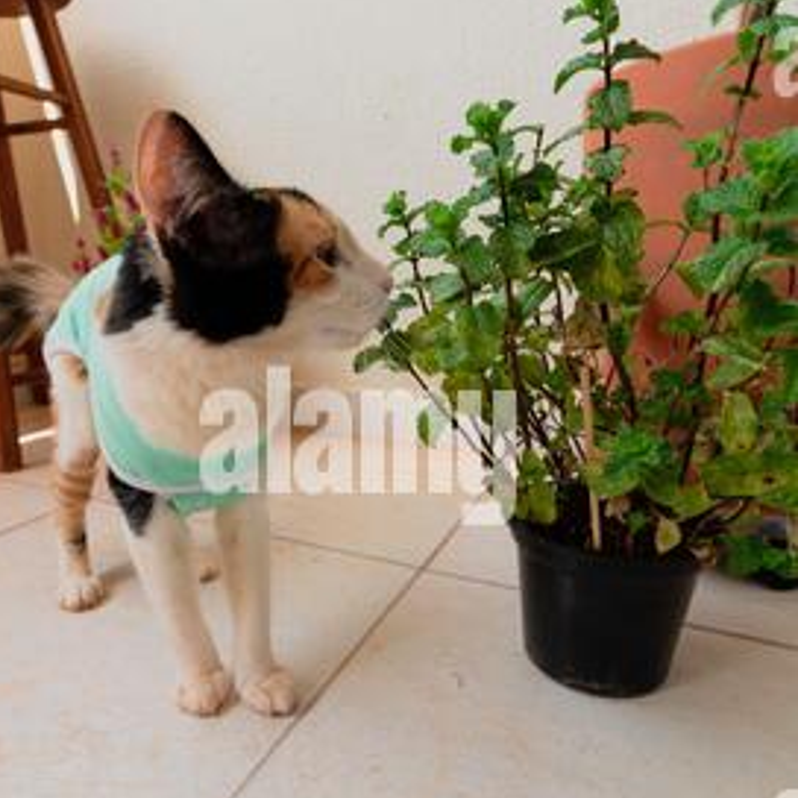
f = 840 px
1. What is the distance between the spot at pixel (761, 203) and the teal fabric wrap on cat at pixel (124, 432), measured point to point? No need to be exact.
356 mm
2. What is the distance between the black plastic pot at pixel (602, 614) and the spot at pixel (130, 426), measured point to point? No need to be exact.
318 mm
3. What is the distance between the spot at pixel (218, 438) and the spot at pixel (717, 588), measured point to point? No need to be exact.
451 mm
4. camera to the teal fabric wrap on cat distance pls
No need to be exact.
497 mm
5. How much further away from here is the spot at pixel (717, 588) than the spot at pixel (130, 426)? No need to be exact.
212 mm
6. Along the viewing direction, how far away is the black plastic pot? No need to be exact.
541 mm
